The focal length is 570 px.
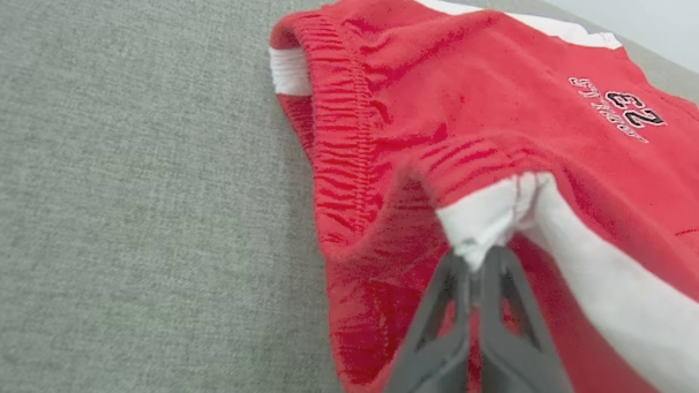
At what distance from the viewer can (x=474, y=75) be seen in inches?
11.14

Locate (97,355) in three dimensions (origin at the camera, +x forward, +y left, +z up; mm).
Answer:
(156, 64, -42)

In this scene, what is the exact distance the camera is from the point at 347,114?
207 millimetres

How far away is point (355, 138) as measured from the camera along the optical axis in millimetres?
202

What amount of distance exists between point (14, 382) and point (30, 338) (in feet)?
0.04

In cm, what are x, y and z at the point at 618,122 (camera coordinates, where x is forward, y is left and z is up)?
(31.8, -16.0, 4.6)

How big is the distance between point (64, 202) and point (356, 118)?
0.306 feet

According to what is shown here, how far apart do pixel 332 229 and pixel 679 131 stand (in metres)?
0.27

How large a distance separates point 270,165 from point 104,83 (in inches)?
2.32

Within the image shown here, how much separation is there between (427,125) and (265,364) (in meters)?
0.12

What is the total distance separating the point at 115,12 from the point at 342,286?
0.14m

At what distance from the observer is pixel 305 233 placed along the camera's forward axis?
0.647 feet

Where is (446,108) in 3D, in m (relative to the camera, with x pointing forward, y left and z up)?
(0.253, -0.044, 0.039)

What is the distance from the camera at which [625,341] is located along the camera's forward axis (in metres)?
0.12

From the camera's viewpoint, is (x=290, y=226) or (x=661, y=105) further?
(x=661, y=105)

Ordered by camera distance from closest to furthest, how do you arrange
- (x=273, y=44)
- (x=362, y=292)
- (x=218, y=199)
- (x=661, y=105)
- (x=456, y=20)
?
(x=362, y=292), (x=218, y=199), (x=273, y=44), (x=456, y=20), (x=661, y=105)

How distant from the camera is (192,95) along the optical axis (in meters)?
0.22

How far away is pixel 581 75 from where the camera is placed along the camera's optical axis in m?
0.35

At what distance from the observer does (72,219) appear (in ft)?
0.58

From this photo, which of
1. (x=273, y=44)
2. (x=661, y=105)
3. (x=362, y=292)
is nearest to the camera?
(x=362, y=292)

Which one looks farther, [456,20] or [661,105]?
[661,105]

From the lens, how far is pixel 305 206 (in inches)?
8.02

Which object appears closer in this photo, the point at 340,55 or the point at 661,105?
the point at 340,55
